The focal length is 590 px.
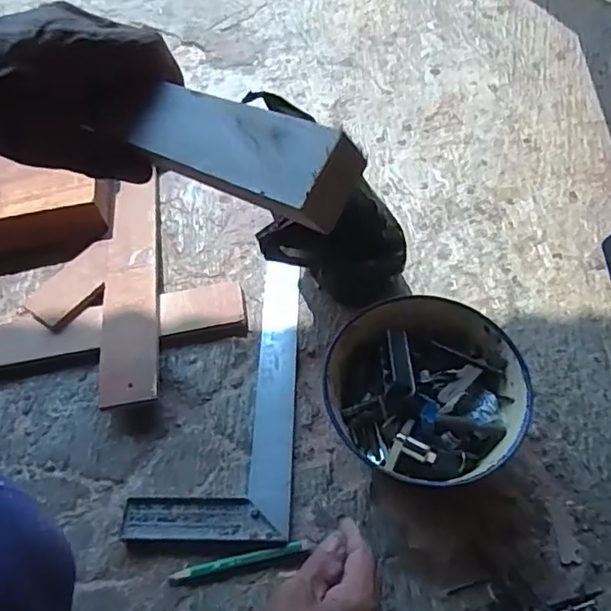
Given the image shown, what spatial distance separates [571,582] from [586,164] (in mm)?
536

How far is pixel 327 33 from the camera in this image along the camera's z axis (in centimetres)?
102.4

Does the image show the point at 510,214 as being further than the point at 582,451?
Yes

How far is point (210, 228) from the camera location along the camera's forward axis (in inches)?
30.77

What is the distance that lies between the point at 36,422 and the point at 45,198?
28.5 centimetres

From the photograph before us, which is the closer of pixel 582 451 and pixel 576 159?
pixel 582 451

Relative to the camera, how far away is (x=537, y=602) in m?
0.50

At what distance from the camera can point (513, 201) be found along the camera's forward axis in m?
0.77

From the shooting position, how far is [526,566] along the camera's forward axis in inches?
20.10

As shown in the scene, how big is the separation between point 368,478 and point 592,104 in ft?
2.15

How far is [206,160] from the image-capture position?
277 millimetres

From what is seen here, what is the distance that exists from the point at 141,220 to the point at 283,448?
1.204 feet

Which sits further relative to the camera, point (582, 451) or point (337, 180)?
point (582, 451)

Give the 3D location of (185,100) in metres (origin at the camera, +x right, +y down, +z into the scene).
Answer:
(-0.062, -0.106, 0.303)

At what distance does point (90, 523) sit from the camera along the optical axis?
22.33 inches

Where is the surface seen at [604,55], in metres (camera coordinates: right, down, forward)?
(0.472, -0.396, 0.927)

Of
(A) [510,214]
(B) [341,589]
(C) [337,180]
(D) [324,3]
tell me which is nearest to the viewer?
(C) [337,180]

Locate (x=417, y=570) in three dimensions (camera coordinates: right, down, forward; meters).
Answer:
(0.099, 0.235, 0.521)

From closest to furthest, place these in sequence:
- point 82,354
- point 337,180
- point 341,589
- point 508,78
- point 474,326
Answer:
point 337,180
point 341,589
point 474,326
point 82,354
point 508,78

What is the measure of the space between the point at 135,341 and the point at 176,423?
0.10 meters

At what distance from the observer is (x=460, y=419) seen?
53.8 cm

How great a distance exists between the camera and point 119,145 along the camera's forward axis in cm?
32.1

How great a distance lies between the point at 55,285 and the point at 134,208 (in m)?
0.15
